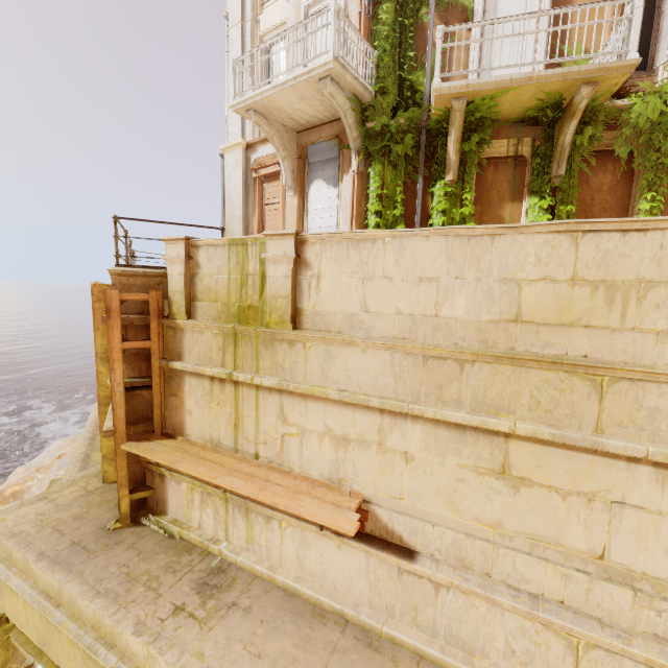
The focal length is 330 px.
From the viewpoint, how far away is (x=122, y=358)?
6.36 meters

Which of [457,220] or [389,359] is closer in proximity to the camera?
[389,359]

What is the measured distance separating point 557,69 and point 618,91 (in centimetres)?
266

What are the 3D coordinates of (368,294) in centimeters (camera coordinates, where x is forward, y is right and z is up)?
(480, 50, 56)

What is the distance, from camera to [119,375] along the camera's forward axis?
20.6 feet

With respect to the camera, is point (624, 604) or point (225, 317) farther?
point (225, 317)

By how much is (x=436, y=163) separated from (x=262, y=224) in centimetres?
619

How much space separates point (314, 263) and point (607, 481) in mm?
4532

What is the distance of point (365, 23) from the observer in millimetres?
8516

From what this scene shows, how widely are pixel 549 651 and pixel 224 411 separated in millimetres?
5545

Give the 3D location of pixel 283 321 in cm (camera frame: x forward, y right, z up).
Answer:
(537, -81, 19)

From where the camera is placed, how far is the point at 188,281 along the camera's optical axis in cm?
629

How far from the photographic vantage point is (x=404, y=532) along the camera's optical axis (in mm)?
4742

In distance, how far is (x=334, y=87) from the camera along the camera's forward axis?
25.2 feet

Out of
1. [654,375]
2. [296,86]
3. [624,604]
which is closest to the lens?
[654,375]

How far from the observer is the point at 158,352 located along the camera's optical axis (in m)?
6.56

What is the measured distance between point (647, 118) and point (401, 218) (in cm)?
543

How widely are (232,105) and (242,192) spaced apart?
2975 millimetres

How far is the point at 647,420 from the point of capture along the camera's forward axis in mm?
3494

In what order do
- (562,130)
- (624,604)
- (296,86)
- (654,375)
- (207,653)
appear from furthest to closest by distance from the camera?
(296,86) > (562,130) > (207,653) > (624,604) > (654,375)

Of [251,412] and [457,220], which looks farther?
[457,220]

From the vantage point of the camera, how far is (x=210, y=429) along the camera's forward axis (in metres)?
6.34

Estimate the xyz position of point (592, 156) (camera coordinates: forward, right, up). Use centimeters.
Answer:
(789, 610, 420)
